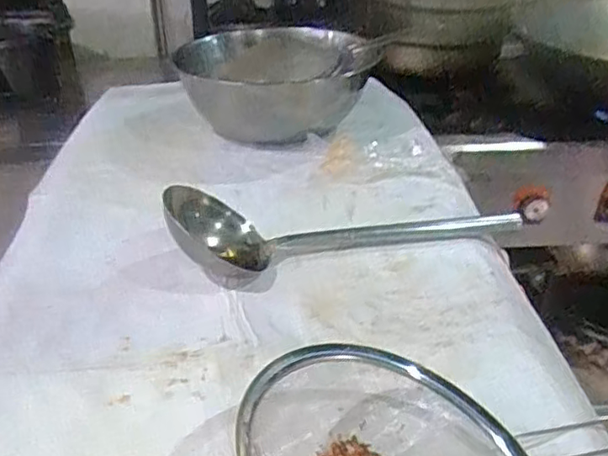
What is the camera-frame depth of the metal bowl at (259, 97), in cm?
102.9
